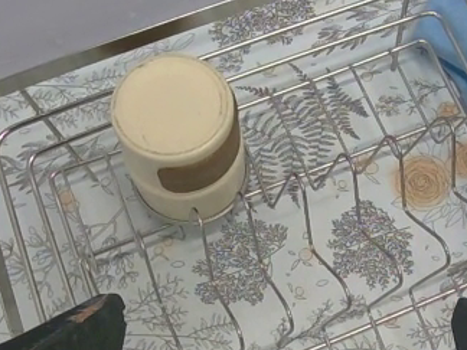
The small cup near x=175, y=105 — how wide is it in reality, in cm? 6.2 cm
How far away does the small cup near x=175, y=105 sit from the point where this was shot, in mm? 293 mm
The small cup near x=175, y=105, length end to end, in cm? 9.8 cm
